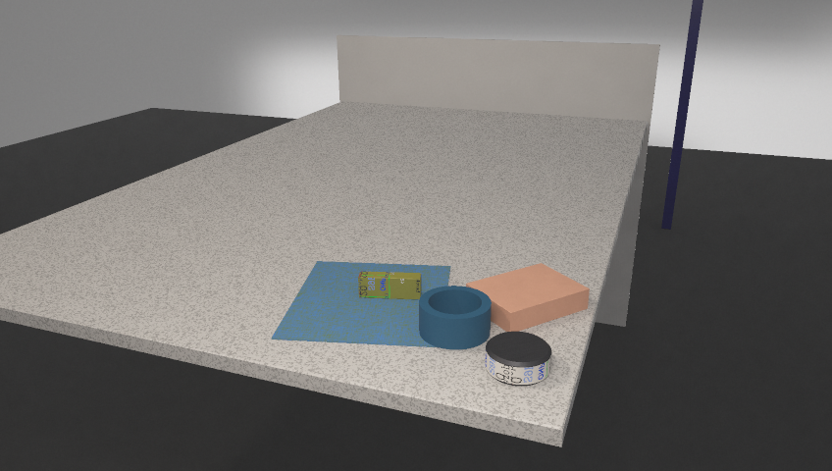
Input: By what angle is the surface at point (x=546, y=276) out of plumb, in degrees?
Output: 90 deg
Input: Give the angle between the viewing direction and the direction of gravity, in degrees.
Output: 68 deg
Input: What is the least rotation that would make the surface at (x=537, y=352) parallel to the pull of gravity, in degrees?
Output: 90 deg
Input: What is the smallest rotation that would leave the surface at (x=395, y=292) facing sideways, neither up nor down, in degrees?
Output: 0 deg
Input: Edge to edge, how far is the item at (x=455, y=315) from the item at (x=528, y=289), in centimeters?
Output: 1.4 cm
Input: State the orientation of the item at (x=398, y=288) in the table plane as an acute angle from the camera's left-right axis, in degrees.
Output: 5 deg
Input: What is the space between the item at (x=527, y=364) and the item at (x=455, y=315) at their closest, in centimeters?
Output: 3.0 cm
